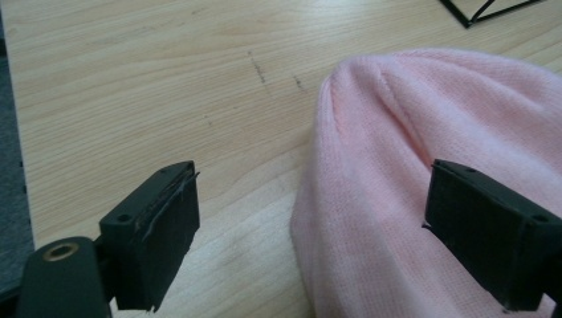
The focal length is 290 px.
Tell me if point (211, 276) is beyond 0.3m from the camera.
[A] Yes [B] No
B
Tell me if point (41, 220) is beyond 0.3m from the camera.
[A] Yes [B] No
B
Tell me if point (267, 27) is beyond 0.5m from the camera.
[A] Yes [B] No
B
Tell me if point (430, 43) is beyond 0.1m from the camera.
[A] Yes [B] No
A
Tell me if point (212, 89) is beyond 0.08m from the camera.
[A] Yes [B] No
A
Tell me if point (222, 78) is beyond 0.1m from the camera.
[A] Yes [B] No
A
